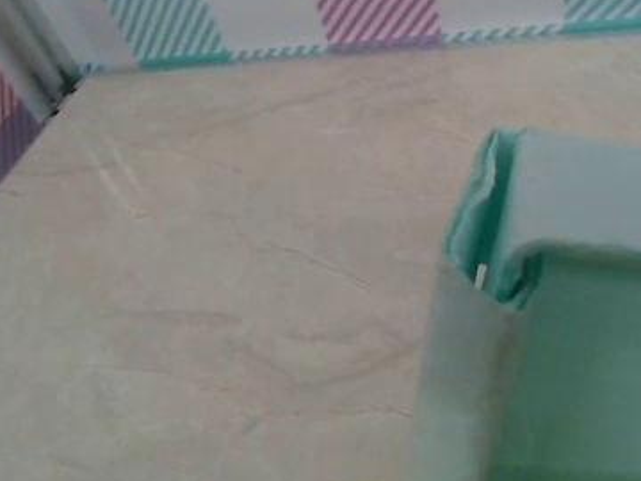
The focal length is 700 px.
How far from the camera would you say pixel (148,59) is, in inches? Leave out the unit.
23.6
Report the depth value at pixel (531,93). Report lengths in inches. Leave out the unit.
16.1
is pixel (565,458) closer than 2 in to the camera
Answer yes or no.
no
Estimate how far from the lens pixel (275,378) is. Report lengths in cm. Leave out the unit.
32.1
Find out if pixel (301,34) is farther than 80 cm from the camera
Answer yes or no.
no
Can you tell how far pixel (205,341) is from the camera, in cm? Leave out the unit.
35.1
